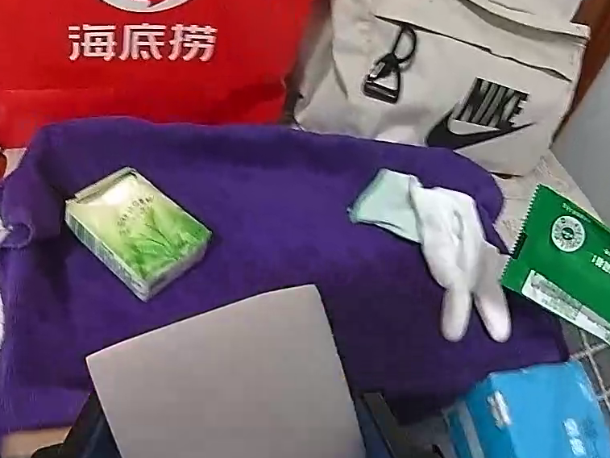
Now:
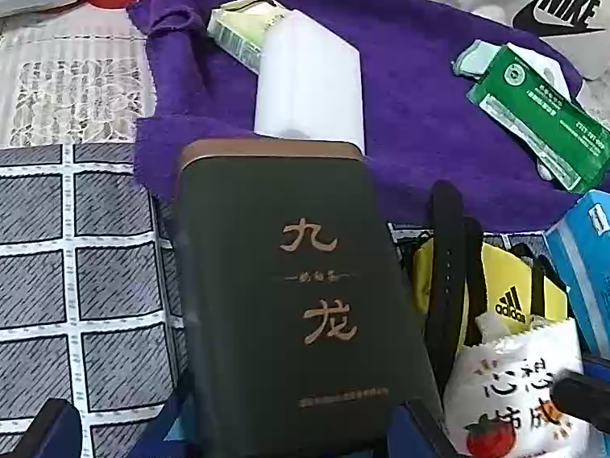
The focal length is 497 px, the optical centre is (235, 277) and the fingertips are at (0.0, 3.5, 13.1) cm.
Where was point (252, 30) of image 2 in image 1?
[106, 227]
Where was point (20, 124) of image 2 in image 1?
out of view
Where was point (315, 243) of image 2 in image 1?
out of view
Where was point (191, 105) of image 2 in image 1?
[27, 351]
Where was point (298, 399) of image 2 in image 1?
out of view
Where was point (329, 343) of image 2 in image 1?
out of view
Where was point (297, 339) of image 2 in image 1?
out of view
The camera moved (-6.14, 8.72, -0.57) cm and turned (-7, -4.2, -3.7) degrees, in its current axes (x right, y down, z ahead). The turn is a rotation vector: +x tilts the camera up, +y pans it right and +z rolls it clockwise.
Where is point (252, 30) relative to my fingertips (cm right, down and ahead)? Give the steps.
Same point in image 1: (106, 227)
Lens distortion: too large to triangulate
Estimated depth ≈ 28.2 cm
Right of the camera ≈ 1.1 cm
Down from the camera ≈ -15.4 cm
Offset = (right, down, depth) - fingertips = (1.1, -15.4, 28.2) - (0.0, 3.5, 13.1) = (1.1, -18.9, 15.1) cm
Between the fingers? no
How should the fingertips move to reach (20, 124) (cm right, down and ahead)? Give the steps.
Same point in image 1: out of view, so can't triangulate
Estimated depth ≈ 25.7 cm
Right of the camera ≈ -12.3 cm
Down from the camera ≈ -8.8 cm
Offset = (right, down, depth) - fingertips = (-12.3, -8.8, 25.7) - (0.0, 3.5, 13.1) = (-12.3, -12.3, 12.6) cm
Between the fingers? no
